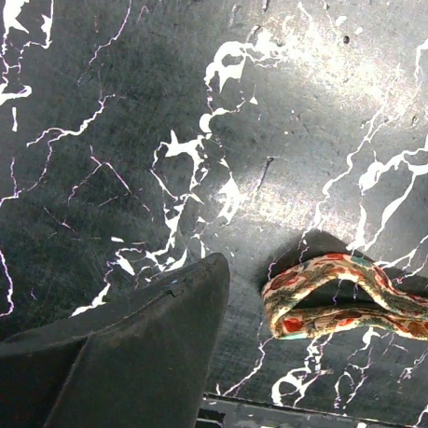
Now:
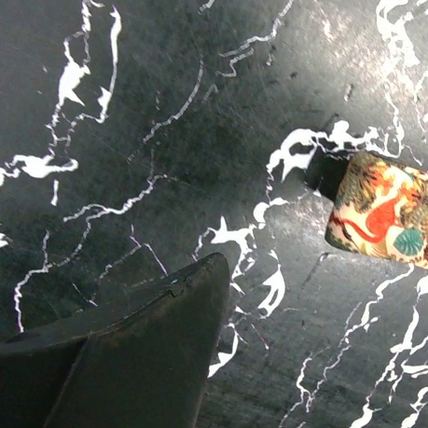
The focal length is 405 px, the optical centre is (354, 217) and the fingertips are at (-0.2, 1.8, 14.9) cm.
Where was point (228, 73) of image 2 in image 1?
out of view
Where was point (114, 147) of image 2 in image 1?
[63, 71]
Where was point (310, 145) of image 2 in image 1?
[240, 56]
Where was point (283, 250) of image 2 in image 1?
[232, 158]
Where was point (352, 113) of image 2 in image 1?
[272, 23]
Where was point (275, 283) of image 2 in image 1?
[230, 191]
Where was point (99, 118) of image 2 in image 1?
[44, 44]
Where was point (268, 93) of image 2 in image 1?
[194, 10]
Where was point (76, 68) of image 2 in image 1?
out of view
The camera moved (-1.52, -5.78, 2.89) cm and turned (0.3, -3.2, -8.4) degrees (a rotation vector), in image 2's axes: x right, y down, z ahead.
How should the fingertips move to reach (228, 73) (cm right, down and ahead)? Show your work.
Match in image 1: out of view, so can't triangulate
Depth ≈ 16.6 cm
Right of the camera = (x − centre x) × depth / focal length = (228 − 354) × 16.6 / 405 = -5.2 cm
Down from the camera = (y − centre y) × depth / focal length = (73 − 217) × 16.6 / 405 = -5.9 cm
Offset = (right, down, depth) − fingertips = (-5.2, -5.9, 16.6) − (-0.2, 1.8, 14.9) = (-5.0, -7.7, 1.7) cm
Would closing now pinch that exact spot? no
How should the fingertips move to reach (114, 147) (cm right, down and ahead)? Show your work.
Match in image 1: (63, 71)
Lens distortion: small
Corrected for the turn = (63, 71) rotated by (-0.3, 3.2, 8.4) degrees = (119, 41)
Disparity in y = 41 − 147 = -106 px
Pixels from centre = 41 − 217 = -176 px
Depth = (focal length × move down − pixels from centre × move ahead) / disparity = (405 × (-5.78) − (-176) × 2.89) / (-106) = (-2340.9 − (-508.64)) / (-106) = -1832.26 / (-106) = 17.3 cm
Right of the camera = (x − centre x) × depth / focal length = (114 − 354) × 17.3 / 405 = -10.3 cm
Down from the camera = (y − centre y) × depth / focal length = (147 − 217) × 17.3 / 405 = -3.0 cm
Offset = (right, down, depth) − fingertips = (-10.3, -3.0, 17.3) − (-0.2, 1.8, 14.9) = (-10.1, -4.8, 2.4) cm
Would closing now pinch that exact spot? no
